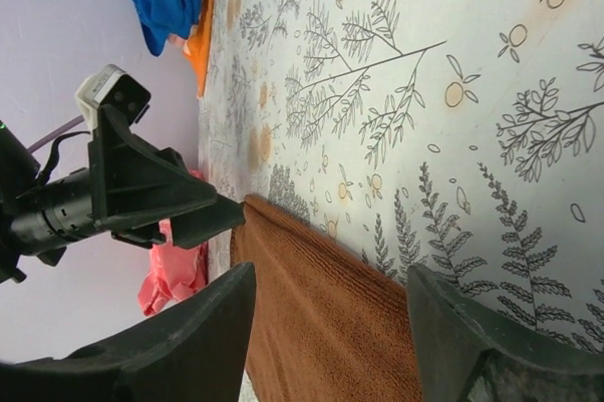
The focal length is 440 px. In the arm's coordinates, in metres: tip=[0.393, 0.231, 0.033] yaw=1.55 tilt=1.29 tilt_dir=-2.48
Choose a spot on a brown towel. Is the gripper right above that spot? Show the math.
Brown towel: at (330, 358)
Going straight down, the gripper lands at: (411, 263)
Offset right in the picture ≈ -0.049 m
Offset up in the picture ≈ -0.051 m
Picture right, in the arm's axes = (cos(yaw), sin(yaw)) = (cos(1.55), sin(1.55)) = (0.021, 1.000)
Picture up, in the arm's axes = (-sin(yaw), cos(yaw)) = (-1.000, 0.021)
Move = offset right × picture right + offset up × picture up = -0.049 × (0.021, 1.000) + (-0.051) × (-1.000, 0.021) = (0.050, -0.050) m
New position = tip + move = (0.393, 0.231) + (0.050, -0.050) = (0.443, 0.181) m
Distance to move = √(0.050² + (-0.050)²) = 0.071 m
Lined up (within 0.02 m)? 0.071 ≥ 0.02, so no
